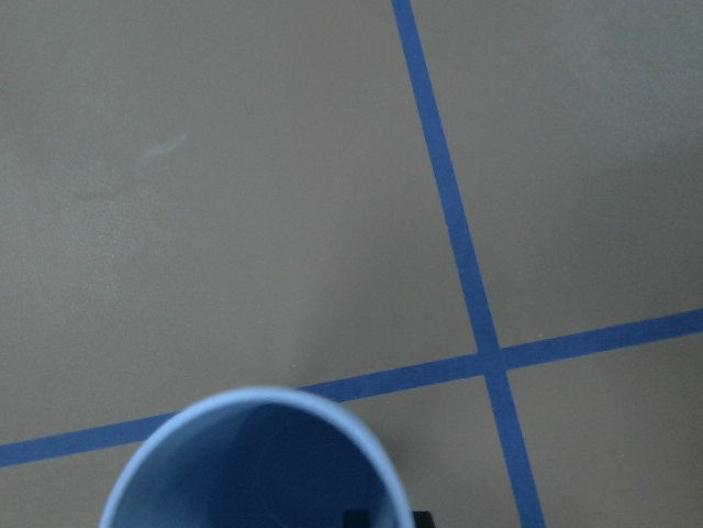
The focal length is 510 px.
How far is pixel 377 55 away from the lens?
274mm

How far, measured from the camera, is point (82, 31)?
0.296 meters

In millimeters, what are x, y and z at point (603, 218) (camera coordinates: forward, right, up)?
(243, 120, 23)

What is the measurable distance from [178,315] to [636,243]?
0.221 m

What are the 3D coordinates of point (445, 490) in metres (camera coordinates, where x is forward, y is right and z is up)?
(0.222, 0.041, -0.097)

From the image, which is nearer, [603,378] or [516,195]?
[603,378]

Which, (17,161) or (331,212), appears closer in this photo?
(331,212)

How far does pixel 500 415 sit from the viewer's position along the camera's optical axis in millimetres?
227

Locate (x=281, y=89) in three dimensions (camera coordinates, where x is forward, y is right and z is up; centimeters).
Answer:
(27.5, -3.8, 9.5)

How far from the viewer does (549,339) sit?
233mm

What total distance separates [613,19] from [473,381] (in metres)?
0.203

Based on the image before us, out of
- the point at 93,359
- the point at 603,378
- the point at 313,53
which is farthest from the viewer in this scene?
the point at 313,53

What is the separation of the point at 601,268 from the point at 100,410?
24.5 centimetres

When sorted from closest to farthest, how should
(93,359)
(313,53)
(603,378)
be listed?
(603,378), (93,359), (313,53)

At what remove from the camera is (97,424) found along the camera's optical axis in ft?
0.792

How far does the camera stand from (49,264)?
0.862ft

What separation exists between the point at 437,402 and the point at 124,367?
0.150 metres

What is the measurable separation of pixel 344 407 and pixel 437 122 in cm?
14.9

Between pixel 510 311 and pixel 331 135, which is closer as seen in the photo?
pixel 510 311

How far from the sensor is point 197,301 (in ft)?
0.824

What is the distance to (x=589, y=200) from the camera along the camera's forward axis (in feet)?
0.807

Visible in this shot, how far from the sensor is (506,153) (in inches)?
10.04

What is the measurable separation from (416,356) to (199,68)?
19.5cm
